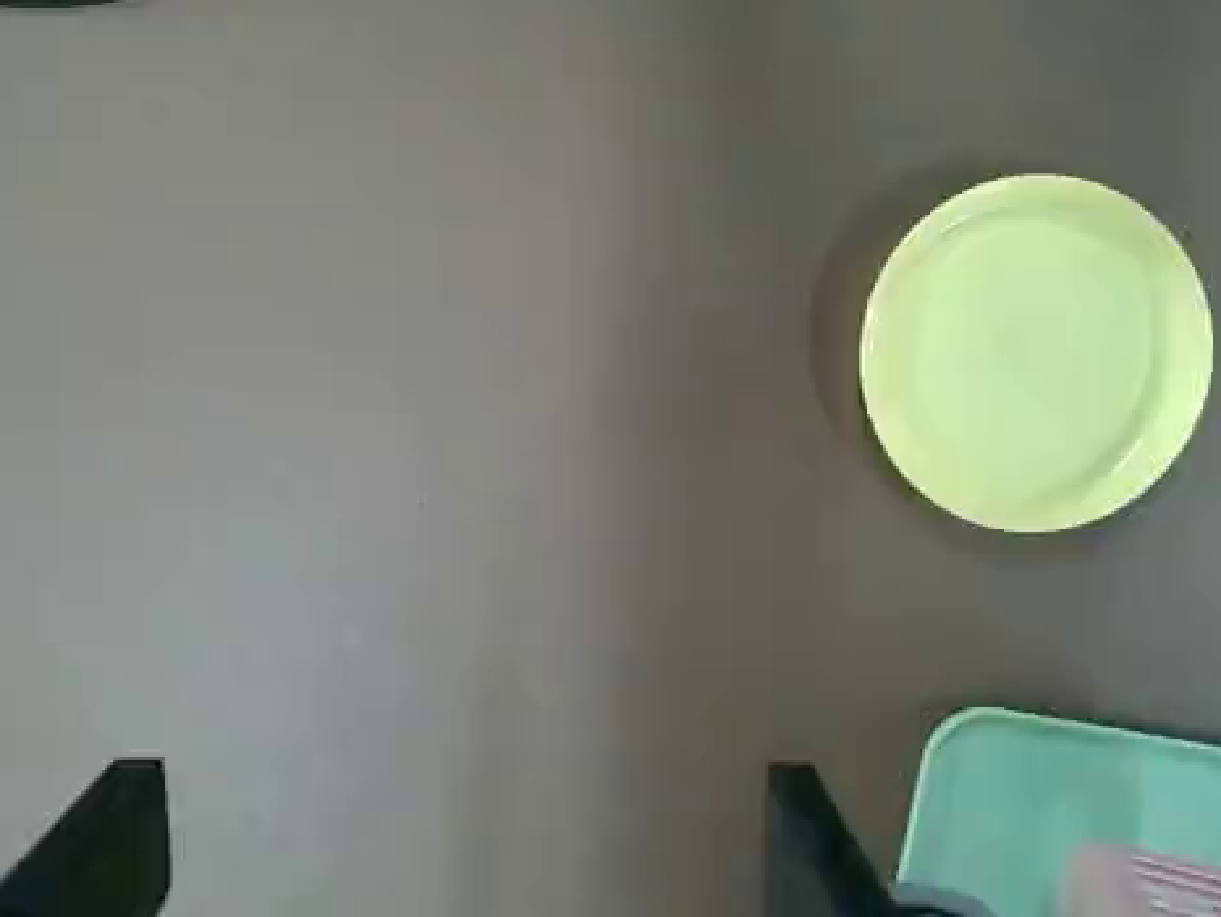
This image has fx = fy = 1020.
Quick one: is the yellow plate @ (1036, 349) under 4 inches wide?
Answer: No
